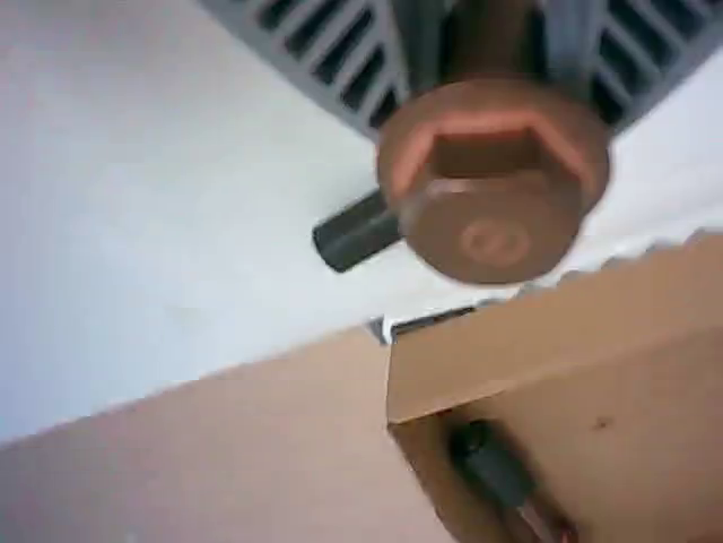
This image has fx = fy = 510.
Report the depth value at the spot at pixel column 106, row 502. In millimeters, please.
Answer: 283 millimeters
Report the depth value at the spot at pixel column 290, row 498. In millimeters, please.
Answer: 278 millimeters
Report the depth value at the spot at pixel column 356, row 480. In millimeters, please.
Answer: 276 millimeters
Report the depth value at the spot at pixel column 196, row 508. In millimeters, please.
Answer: 281 millimeters
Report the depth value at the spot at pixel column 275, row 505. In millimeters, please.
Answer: 279 millimeters
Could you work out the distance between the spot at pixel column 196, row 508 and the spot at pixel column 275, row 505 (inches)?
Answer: 1.7 inches
